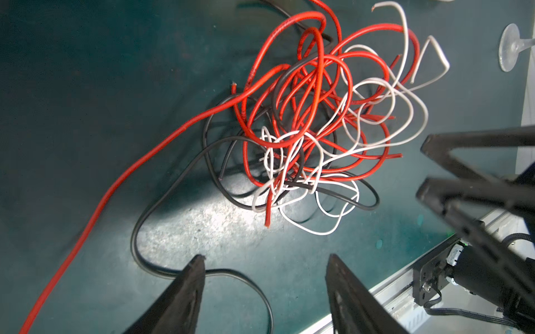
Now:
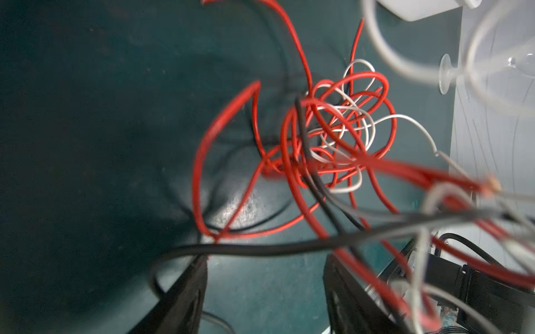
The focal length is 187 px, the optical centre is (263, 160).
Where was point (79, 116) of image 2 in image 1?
[168, 125]
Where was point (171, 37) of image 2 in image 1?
[219, 65]
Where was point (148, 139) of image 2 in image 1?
[206, 138]
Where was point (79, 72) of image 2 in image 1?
[167, 98]
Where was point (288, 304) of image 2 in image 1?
[312, 271]
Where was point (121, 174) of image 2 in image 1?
[191, 162]
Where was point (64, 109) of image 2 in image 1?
[160, 121]
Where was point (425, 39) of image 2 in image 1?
[477, 13]
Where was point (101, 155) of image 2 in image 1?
[180, 149]
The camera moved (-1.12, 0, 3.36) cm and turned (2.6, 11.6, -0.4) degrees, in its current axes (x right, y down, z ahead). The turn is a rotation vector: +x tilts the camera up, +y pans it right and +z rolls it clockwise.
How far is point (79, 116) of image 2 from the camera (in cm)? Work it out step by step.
Same point in image 1: (168, 125)
Lens distortion: small
Corrected for the turn = (168, 125) rotated by (-2.6, -11.6, 0.4) degrees = (115, 129)
Parallax in x = 115 − 79 = 36 px
Pixels from centre = 115 − 263 = -148 px
Depth = (focal length × move right − pixels from centre × move ahead) ÷ parallax = (187 × (-1.12) − (-148) × 3.36) ÷ 36 = (-209.44 − (-497.28)) ÷ 36 = 287.84 ÷ 36 = 8.0 cm
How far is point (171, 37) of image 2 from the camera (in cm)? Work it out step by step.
Same point in image 1: (219, 65)
Lens distortion: small, but non-square pixels can throw off triangulation
Estimated depth ≈ 9.6 cm
